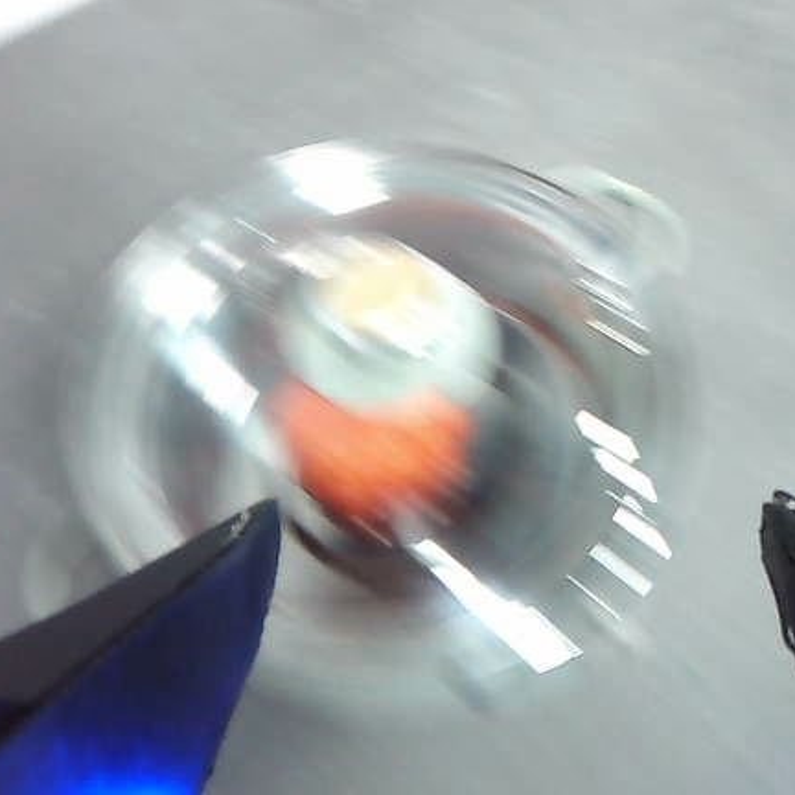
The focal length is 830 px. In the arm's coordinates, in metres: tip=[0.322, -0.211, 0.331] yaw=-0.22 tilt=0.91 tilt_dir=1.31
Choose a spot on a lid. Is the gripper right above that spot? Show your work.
Lid: pixel (199, 299)
Going straight down, the gripper lands at: (498, 757)
Offset right in the picture ~ -0.136 m
Offset up in the picture ~ 0.172 m
Picture right, in the arm's axes = (cos(yaw), sin(yaw)) = (cos(-0.22), sin(-0.22)) = (0.976, -0.218)
Picture up, in the arm's axes = (-sin(yaw), cos(yaw)) = (0.218, 0.976)
Move = offset right * picture right + offset up * picture up = -0.136 * (0.976, -0.218) + 0.172 * (0.218, 0.976) = (-0.095, 0.198) m
New position = tip + move = (0.322, -0.211) + (-0.095, 0.198) = (0.227, -0.013) m
Length of the move = sqrt((-0.095)**2 + 0.198**2) = 0.220 m
Lined up (within 0.02 m)? 0.220 >= 0.02, so no
